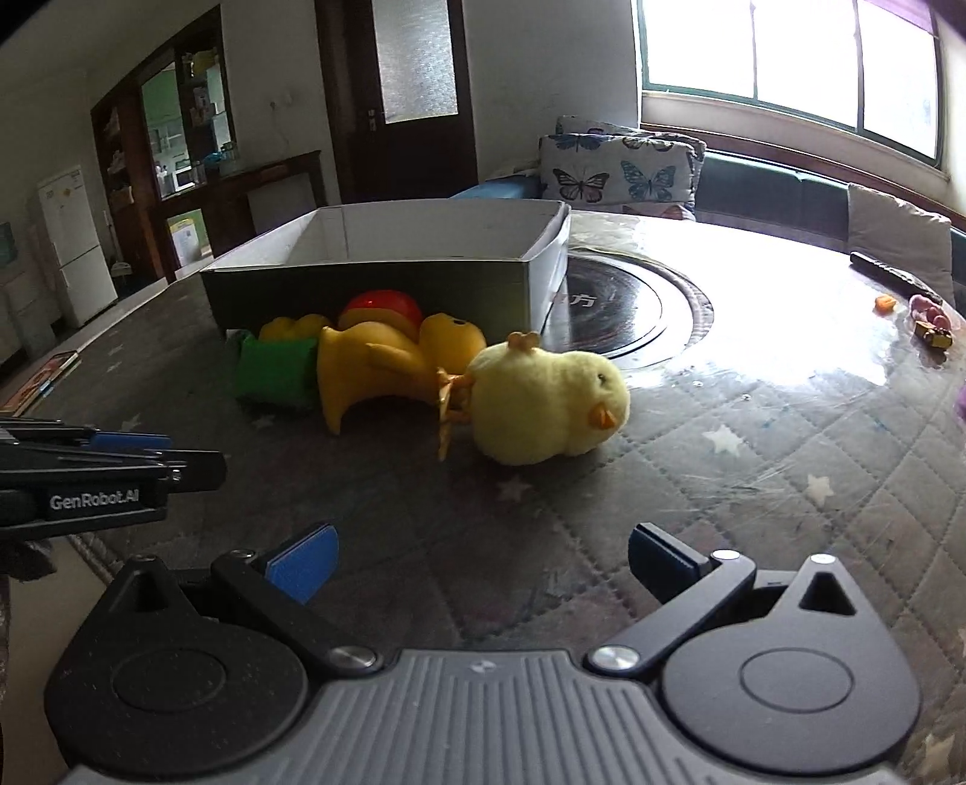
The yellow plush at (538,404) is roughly 7 cm across.
